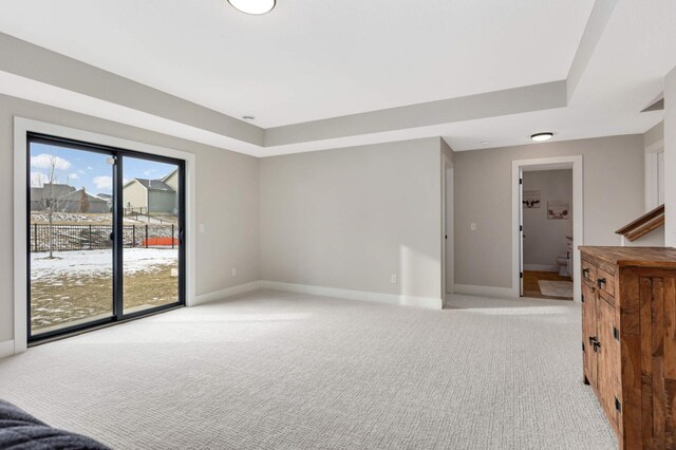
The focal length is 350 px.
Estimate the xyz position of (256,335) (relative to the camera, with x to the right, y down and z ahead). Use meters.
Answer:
(-0.86, 1.16, 3.67)

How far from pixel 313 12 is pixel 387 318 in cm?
331

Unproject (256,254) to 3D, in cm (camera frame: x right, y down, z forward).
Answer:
(-144, 51, 617)

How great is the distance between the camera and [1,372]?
2.79 metres

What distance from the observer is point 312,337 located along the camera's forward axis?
11.8 feet

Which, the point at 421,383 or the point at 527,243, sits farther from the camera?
the point at 527,243

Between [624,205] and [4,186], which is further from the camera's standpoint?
[624,205]

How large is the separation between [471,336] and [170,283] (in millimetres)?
3937

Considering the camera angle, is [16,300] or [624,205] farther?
[624,205]

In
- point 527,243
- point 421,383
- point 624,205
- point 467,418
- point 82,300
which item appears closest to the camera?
point 467,418

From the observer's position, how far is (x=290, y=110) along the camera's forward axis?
4.47 metres

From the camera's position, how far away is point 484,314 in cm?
446

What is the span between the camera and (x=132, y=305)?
14.4 feet

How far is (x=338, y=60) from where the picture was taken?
309 centimetres

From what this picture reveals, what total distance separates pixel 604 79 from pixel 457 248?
338cm

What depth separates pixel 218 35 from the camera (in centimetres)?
268

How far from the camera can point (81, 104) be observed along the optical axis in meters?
3.38

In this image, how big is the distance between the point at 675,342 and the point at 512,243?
388cm

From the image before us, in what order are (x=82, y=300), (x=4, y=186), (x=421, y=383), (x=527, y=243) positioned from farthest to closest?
(x=527, y=243) > (x=82, y=300) > (x=4, y=186) > (x=421, y=383)

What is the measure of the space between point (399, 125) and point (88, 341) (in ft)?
13.7

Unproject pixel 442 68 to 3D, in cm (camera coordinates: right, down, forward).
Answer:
(97, -146, 324)

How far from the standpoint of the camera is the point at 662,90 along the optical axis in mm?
3000

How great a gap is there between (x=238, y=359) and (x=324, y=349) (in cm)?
78
